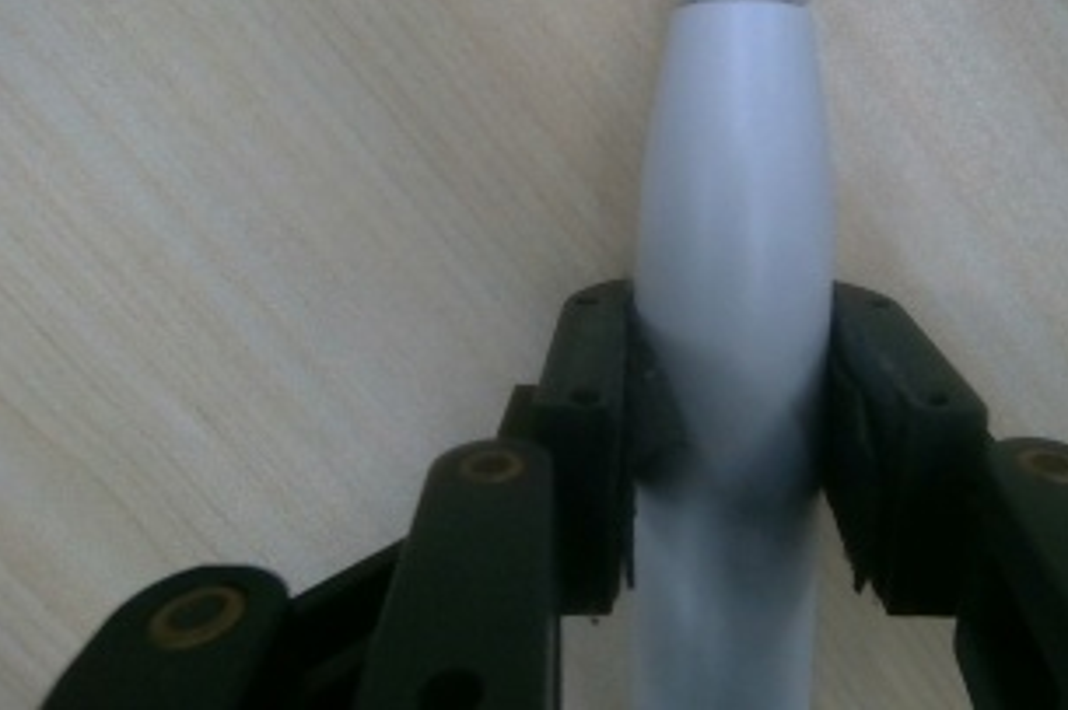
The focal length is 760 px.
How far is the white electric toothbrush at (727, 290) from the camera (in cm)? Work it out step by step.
Real size: about 2.2 cm
Edges: (635, 290), (831, 290)
Size in the image = 831 - 635 = 196 px
Distance = focal length * real size / size in the image = 760 * 2.2 / 196 = 8.5 cm
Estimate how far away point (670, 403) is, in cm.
8.6
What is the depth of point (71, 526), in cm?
12.3
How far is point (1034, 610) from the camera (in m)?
0.057
